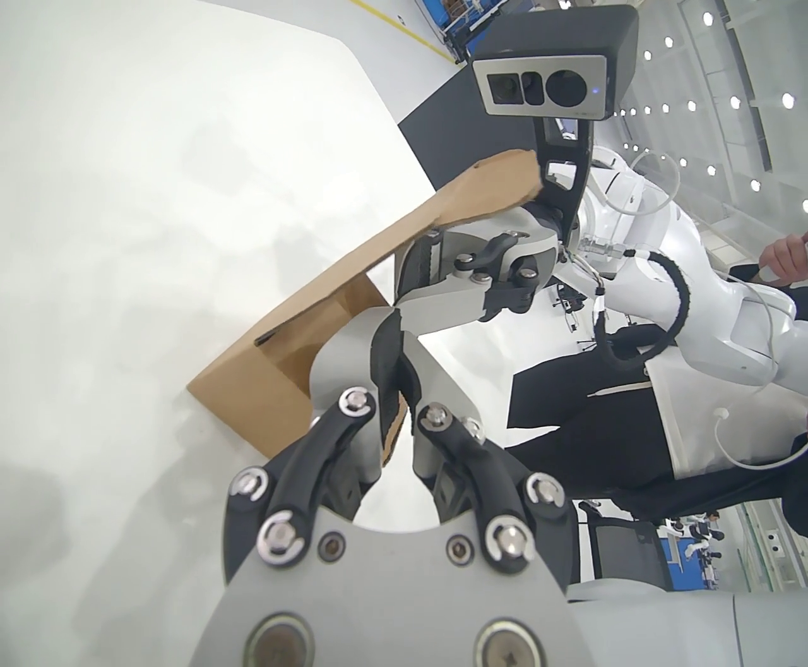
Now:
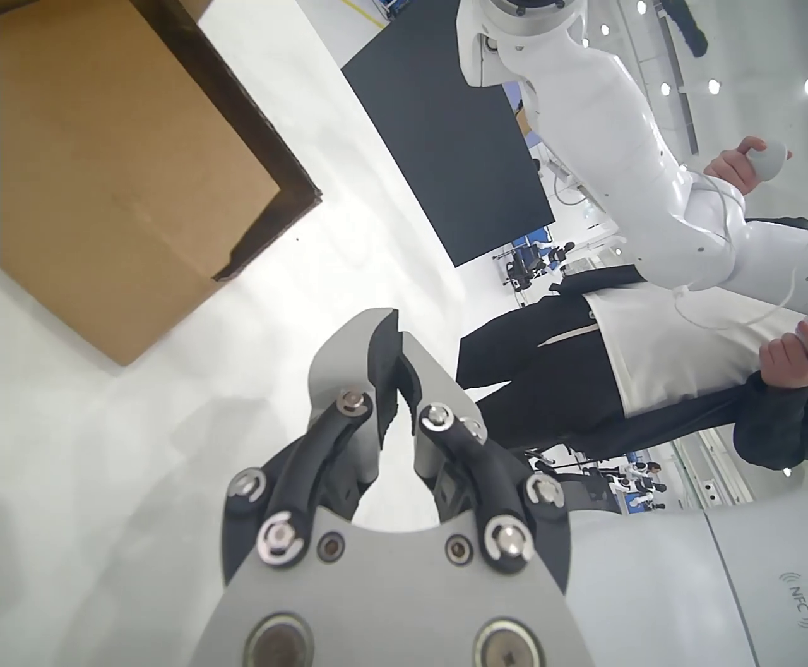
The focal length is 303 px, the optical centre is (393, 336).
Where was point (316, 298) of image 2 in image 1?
hidden
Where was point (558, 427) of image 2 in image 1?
[606, 482]
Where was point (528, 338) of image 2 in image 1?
[580, 386]
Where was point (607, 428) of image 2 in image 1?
[656, 488]
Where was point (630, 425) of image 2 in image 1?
[680, 487]
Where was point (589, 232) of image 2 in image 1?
hidden
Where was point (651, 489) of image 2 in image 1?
[707, 536]
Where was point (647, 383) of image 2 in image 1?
[700, 446]
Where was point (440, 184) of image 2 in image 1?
hidden
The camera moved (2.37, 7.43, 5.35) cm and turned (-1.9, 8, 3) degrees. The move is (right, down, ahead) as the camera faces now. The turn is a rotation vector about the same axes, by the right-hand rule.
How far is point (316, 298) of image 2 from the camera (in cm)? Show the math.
Match in image 1: hidden, so can't triangulate
Depth by eye ≈ 23.5 cm
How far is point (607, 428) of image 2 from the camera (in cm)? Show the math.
Match in image 1: (656, 488)
Lens distortion: too large to triangulate
Depth by eye ≈ 62.9 cm
